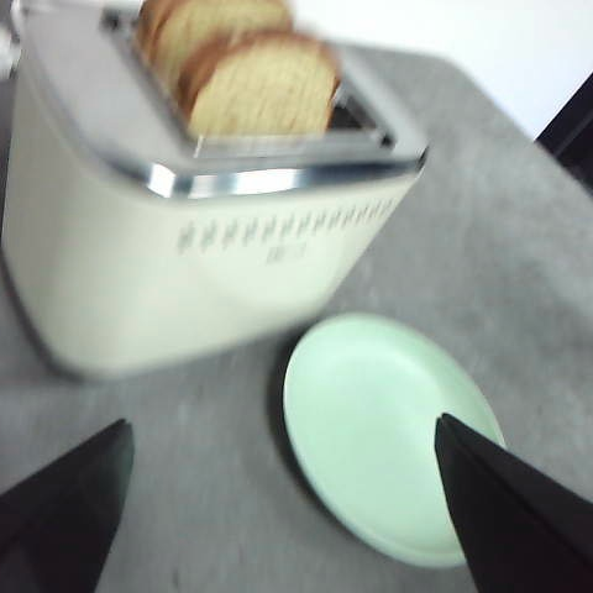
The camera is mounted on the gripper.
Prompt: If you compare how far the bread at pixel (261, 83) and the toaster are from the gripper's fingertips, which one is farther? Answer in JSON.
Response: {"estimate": "bread"}

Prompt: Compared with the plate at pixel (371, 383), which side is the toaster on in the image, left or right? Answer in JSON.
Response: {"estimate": "left"}

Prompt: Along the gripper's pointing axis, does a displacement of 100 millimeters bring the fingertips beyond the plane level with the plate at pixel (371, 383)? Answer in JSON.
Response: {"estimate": false}

